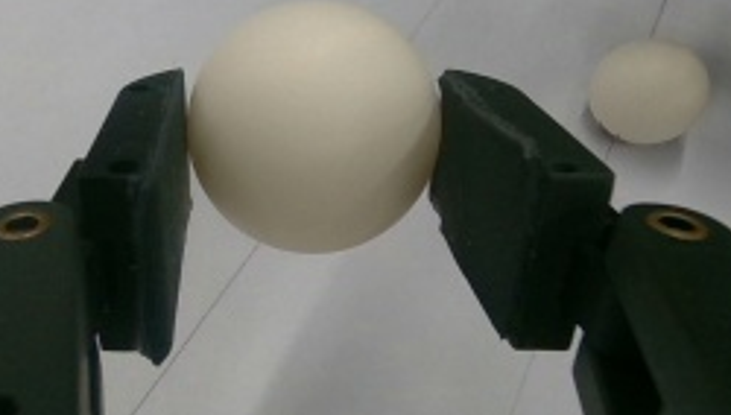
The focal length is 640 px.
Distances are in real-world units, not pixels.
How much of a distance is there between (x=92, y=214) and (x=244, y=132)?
0.083 ft

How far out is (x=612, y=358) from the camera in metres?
0.082

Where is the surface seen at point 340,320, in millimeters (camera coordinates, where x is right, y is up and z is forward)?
(-8, -35, 199)

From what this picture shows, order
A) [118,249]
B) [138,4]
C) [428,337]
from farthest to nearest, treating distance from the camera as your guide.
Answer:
[138,4] > [428,337] > [118,249]

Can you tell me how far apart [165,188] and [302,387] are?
11.4cm

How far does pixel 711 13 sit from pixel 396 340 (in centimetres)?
25.5

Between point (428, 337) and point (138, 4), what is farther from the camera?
point (138, 4)

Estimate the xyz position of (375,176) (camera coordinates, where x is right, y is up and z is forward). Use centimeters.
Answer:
(0.1, 0.5, 9.7)

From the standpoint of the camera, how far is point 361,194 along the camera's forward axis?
9.7cm

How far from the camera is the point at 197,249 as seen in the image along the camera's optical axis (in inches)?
7.88

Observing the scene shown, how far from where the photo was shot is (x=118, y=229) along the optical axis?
75 mm

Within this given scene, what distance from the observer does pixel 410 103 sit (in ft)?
0.316

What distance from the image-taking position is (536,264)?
86 mm

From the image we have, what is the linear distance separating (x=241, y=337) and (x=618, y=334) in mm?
128

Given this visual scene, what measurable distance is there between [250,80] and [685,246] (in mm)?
58

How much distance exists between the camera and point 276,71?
0.088m

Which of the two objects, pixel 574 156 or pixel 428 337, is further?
pixel 428 337

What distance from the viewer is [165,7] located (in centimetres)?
26.1

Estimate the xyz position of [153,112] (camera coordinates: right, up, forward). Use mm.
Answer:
(-32, 14, 91)

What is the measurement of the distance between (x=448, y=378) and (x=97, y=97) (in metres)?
0.157

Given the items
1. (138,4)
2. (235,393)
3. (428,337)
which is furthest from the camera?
(138,4)

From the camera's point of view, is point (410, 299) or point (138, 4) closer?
point (410, 299)

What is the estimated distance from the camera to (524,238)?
0.278ft
